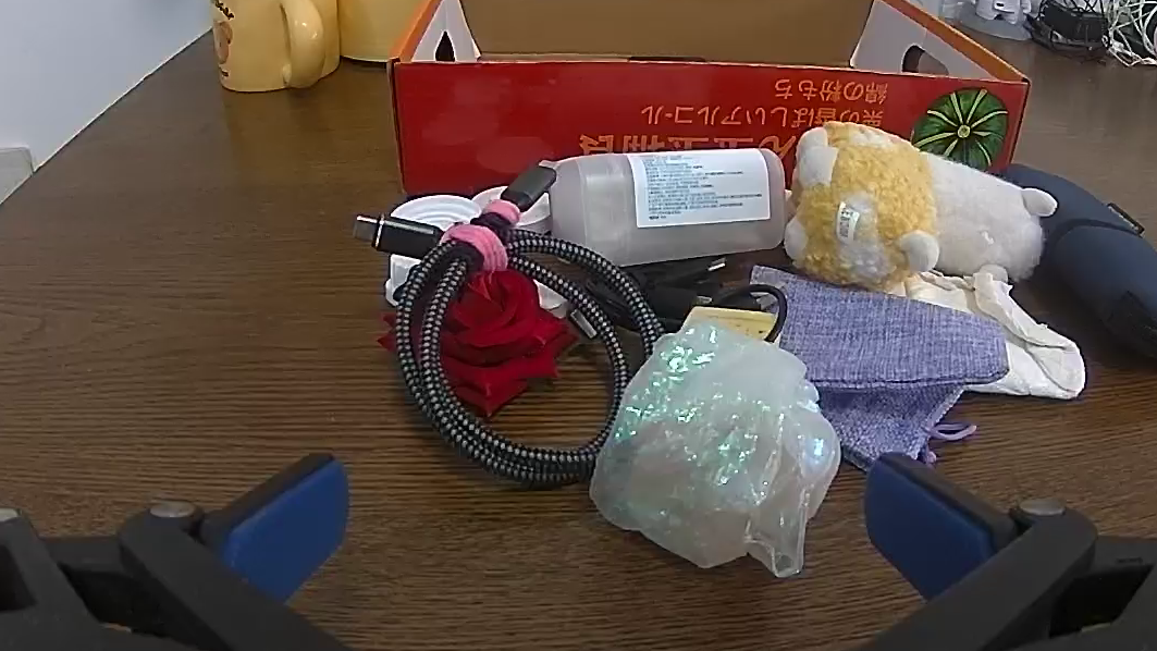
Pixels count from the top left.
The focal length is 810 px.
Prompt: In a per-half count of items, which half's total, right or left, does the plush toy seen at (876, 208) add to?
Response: Right

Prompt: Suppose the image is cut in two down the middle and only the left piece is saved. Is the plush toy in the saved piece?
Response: No

